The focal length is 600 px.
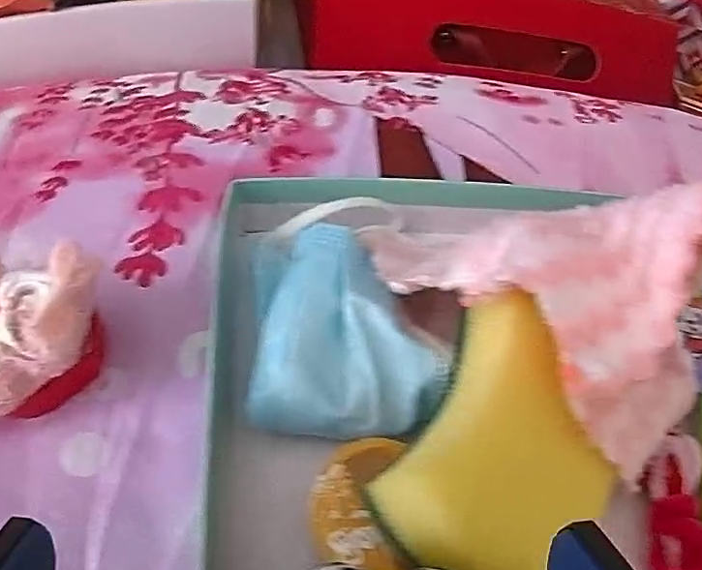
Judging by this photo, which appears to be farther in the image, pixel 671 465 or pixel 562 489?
pixel 671 465

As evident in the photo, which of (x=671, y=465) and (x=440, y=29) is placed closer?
(x=671, y=465)

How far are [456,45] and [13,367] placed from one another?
1.295 feet

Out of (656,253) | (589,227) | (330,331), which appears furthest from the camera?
(330,331)

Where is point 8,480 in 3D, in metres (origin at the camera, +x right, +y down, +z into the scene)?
(-0.125, 0.069, 0.183)

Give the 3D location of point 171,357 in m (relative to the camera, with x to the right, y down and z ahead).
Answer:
(-0.070, 0.028, 0.226)

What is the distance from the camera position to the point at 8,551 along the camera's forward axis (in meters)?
0.08

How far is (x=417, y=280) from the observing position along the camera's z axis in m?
0.20

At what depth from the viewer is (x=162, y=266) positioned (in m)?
0.25

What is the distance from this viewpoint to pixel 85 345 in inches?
8.17

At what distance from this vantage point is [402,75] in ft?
1.24

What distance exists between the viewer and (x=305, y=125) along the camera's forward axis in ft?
1.07

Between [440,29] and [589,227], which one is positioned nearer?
[589,227]

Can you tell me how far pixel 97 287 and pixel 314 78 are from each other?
0.20 meters

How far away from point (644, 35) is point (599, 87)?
69mm

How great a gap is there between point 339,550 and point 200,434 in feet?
0.23

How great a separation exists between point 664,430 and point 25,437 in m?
0.23

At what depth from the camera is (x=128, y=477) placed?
7.52 inches

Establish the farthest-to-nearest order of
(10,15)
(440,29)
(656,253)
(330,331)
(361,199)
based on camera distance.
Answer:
(440,29) → (10,15) → (361,199) → (330,331) → (656,253)

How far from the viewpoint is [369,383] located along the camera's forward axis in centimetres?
19.9

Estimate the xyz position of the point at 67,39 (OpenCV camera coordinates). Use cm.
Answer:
(-18.4, -17.1, 34.4)

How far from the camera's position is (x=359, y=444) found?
0.19m

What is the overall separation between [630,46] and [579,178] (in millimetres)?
233
